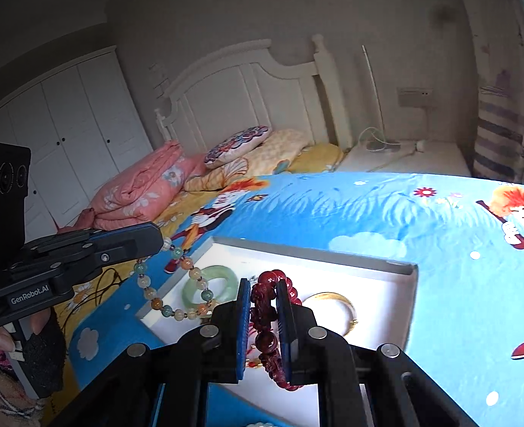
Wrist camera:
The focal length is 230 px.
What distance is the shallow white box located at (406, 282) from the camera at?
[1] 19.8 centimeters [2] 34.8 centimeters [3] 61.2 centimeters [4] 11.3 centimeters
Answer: [1] 19.8 centimeters
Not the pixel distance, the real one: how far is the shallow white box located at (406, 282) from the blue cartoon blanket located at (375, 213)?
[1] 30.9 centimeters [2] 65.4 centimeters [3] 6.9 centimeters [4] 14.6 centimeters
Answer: [4] 14.6 centimeters
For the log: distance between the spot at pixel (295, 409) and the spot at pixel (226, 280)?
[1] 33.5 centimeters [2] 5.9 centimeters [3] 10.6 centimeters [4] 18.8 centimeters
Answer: [4] 18.8 centimeters
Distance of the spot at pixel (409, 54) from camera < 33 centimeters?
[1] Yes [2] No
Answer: [2] No
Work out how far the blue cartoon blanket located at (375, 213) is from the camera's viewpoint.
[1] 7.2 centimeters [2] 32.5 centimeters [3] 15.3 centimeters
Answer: [2] 32.5 centimeters
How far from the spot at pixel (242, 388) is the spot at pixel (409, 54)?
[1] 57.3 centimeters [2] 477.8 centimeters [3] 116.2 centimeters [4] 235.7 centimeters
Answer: [3] 116.2 centimeters
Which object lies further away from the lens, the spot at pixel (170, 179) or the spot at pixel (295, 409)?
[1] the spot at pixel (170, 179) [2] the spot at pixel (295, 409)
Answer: [1] the spot at pixel (170, 179)
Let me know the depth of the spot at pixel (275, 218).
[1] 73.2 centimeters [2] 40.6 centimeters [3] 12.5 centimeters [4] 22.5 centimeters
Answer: [2] 40.6 centimeters
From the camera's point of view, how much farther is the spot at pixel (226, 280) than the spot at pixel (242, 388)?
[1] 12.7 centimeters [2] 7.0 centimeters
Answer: [1] 12.7 centimeters
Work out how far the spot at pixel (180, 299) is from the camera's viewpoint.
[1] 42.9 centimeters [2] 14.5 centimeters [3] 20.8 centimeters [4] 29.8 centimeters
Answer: [4] 29.8 centimeters
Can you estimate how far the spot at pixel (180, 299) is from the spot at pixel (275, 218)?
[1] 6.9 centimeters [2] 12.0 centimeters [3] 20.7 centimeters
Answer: [3] 20.7 centimeters
